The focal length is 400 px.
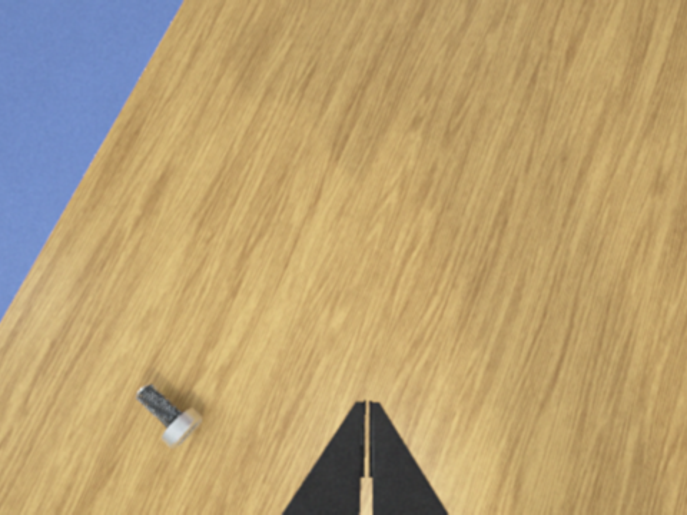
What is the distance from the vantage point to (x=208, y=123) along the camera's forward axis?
39.2cm

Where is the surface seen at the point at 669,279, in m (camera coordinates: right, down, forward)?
(0.276, 0.019, 0.327)

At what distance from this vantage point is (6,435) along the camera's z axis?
35.2 centimetres

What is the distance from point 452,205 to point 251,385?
235 mm

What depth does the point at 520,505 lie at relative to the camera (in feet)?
1.001

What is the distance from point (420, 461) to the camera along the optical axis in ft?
1.043

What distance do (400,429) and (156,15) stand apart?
1.372m

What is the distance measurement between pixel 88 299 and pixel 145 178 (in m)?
0.121

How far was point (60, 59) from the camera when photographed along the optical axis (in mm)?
1210

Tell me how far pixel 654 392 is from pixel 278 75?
0.435 m

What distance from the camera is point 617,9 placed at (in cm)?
37.9

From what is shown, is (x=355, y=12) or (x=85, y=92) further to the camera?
(x=85, y=92)

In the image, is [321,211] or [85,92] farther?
[85,92]

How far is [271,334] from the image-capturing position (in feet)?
1.142

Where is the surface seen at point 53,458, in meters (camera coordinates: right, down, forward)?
(-0.240, 0.167, 0.344)

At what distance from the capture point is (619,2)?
0.380 m

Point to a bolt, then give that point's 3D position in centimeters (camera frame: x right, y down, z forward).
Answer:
(169, 415), at (-13.6, 12.4, 32.1)

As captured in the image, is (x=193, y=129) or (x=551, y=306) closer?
(x=551, y=306)
